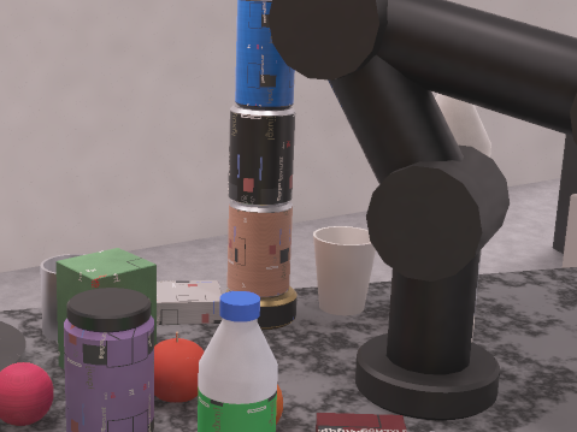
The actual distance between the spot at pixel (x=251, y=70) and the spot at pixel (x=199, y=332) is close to 30.4 cm.
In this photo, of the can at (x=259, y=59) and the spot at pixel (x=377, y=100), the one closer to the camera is the spot at pixel (x=377, y=100).
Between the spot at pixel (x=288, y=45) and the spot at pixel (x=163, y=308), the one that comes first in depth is the spot at pixel (x=288, y=45).
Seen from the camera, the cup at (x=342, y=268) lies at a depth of 113.4 cm.
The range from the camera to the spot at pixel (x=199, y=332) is 109.0 cm.
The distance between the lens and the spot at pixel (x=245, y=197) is 106.7 cm.
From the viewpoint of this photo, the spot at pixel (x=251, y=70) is 103.3 cm away.
